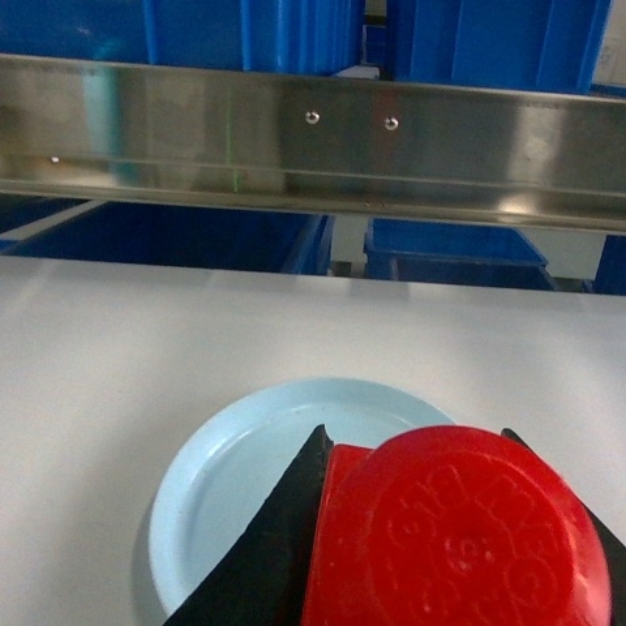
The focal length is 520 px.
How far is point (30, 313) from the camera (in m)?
0.42
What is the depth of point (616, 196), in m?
0.41
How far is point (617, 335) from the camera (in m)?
0.46
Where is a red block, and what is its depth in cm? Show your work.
Pixel: (454, 535)
Edges: (317, 525), (594, 525)
Size in pixels = 594 − 317 = 277 px
Real size ≈ 3.5 cm
Distance from the camera = focal length × real size / size in pixels = 520 × 3.5 / 277 = 6.6 cm
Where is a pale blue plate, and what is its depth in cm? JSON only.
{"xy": [240, 471], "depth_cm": 30.3}
